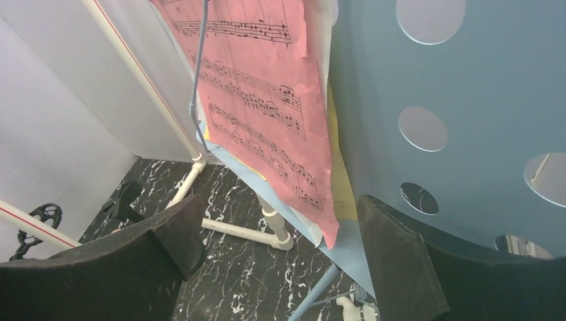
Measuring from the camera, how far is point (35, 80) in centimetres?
77.5

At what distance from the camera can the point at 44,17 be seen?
0.656 metres

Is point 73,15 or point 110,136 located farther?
point 110,136

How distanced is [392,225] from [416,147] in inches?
1.57

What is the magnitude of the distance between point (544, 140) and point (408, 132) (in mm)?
47

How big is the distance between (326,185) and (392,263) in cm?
6.5

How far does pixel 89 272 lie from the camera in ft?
0.204

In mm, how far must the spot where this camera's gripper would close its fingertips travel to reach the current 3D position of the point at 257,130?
77

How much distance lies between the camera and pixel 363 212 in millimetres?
138

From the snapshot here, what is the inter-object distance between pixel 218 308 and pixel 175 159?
53.7cm

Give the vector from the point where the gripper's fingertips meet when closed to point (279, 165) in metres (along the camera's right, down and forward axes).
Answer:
(-0.001, -0.018, 0.058)

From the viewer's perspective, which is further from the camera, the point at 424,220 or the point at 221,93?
the point at 221,93

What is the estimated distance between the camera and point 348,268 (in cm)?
18.5

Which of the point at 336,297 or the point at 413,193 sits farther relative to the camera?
the point at 336,297

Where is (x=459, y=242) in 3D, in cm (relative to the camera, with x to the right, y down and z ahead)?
(5.1, 2.3, 8.4)

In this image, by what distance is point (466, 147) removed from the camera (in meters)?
0.102

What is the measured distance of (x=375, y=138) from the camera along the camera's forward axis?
0.138 metres

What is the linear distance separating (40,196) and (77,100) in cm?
29.8

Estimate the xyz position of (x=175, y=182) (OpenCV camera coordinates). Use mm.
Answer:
(-347, 62, 926)

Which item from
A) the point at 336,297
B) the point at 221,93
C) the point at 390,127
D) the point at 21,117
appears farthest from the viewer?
the point at 21,117

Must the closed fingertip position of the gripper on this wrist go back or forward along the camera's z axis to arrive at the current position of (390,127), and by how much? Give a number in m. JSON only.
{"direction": "back", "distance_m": 0.022}

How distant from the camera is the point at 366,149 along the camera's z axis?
0.148m

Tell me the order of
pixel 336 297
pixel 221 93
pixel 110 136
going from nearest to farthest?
pixel 221 93, pixel 336 297, pixel 110 136

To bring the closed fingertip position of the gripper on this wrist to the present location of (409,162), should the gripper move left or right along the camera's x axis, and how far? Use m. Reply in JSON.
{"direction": "right", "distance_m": 0.059}

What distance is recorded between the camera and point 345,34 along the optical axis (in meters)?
0.116

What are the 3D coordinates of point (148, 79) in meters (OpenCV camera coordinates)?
(-0.325, -0.201, 0.692)

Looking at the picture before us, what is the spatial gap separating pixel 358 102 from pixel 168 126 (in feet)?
2.604
